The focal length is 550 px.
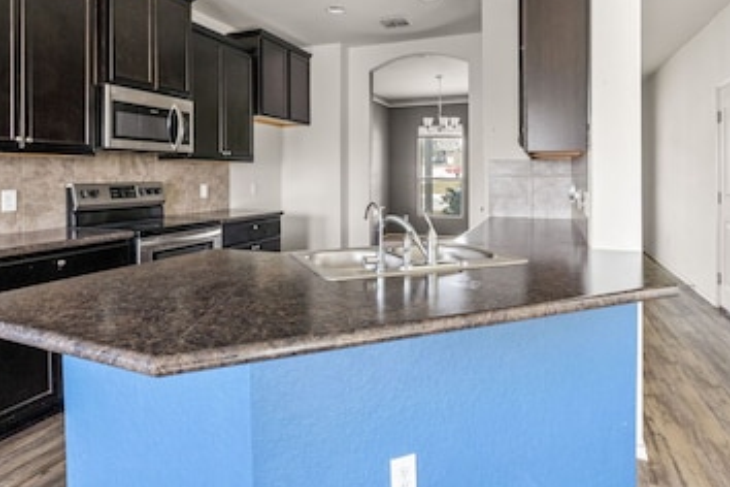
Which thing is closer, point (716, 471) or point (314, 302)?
point (314, 302)

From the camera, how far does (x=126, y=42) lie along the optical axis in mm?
3097

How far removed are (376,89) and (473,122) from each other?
4.63 m

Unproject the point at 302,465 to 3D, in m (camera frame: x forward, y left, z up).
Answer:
(1.41, 0.15, -0.53)

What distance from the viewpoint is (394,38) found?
17.6 feet

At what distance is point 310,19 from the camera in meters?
4.68

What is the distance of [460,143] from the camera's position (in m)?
10.5

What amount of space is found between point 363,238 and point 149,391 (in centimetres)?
436

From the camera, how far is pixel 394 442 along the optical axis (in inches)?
60.0

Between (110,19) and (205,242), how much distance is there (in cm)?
144

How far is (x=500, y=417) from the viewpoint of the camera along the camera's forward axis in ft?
5.51

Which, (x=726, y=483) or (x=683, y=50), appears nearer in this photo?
(x=726, y=483)

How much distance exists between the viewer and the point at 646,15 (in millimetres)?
4455

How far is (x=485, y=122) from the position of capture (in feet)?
13.1

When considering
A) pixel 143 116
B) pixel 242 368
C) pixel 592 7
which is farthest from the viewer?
pixel 143 116

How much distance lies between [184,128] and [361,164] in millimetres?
2280

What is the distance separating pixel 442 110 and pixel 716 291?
6.35m

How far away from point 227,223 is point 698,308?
160 inches

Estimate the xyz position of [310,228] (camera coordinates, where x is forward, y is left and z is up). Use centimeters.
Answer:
(569, 56, 18)

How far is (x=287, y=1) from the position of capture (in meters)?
4.18

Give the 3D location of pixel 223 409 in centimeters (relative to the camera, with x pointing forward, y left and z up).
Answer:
(136, 33, -38)

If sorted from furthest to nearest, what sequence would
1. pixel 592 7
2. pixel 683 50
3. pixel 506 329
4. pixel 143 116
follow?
pixel 683 50 → pixel 143 116 → pixel 592 7 → pixel 506 329
